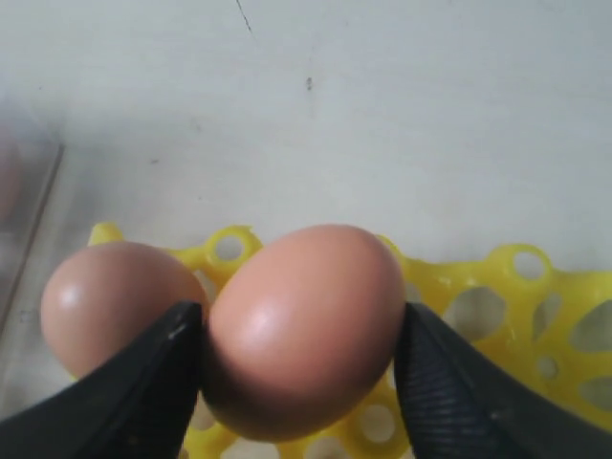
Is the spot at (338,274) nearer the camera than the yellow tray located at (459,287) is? yes
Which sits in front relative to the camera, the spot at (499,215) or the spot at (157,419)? spot at (157,419)
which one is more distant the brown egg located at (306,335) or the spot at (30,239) spot at (30,239)
